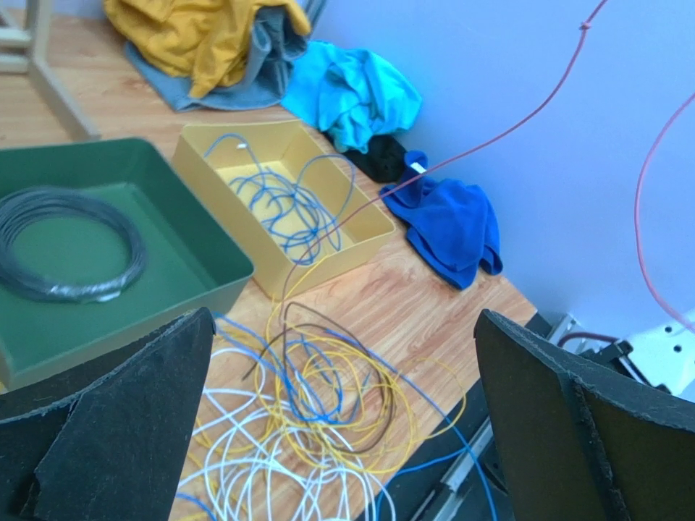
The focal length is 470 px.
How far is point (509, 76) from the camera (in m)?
0.73
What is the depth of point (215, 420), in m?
0.36
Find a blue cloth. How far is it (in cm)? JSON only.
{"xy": [353, 98], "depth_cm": 74.4}
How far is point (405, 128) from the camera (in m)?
0.80
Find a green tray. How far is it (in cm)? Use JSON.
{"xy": [28, 339], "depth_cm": 33.2}
